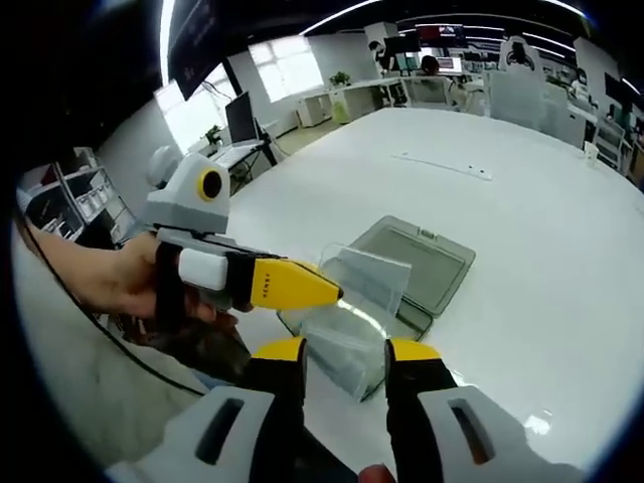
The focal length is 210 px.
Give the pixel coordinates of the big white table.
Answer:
[523, 221]

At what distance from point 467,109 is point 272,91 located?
3882 millimetres

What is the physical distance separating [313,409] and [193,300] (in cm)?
19.0

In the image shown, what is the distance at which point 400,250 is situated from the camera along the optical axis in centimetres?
30.9

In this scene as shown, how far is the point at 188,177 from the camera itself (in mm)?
124

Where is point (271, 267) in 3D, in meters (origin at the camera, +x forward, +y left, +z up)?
(0.107, 0.036, -0.011)

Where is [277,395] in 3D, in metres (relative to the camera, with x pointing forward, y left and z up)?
(0.056, 0.021, -0.050)

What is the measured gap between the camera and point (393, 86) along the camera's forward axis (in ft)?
10.380

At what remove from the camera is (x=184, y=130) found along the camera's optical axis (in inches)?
105.95

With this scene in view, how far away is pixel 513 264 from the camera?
243 millimetres

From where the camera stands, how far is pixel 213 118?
2947 mm

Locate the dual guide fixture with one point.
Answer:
(352, 352)

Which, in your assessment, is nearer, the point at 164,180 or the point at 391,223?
the point at 164,180

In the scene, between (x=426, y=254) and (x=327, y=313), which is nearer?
(x=327, y=313)

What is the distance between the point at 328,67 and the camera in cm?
375.1

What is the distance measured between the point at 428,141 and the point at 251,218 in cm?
60.1

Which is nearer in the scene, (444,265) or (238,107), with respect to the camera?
(444,265)

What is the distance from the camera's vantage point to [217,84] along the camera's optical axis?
264.8cm

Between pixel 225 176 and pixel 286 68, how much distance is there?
511.2cm
